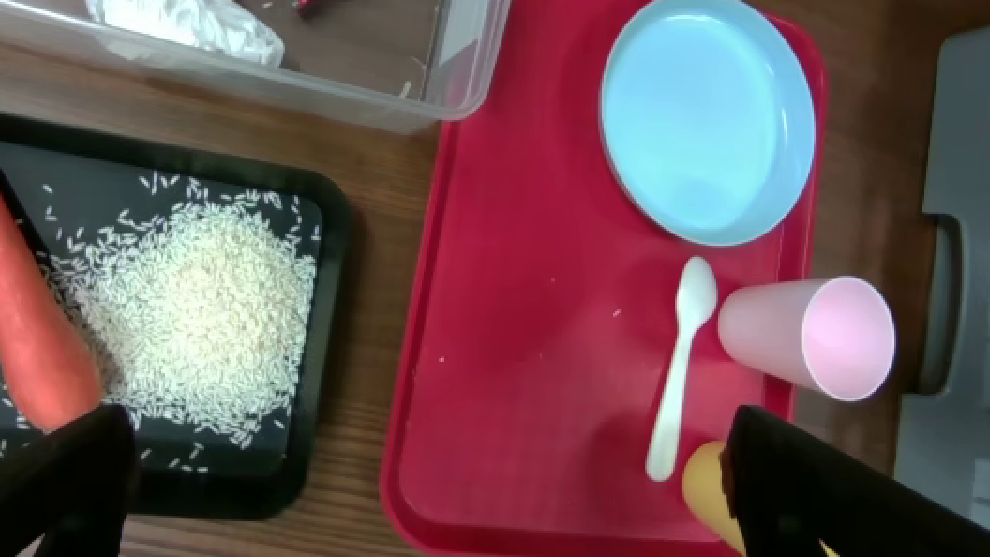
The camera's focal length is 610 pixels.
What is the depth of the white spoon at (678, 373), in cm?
42.8
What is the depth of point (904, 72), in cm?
52.1
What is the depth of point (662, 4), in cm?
43.3
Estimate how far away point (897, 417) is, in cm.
49.1
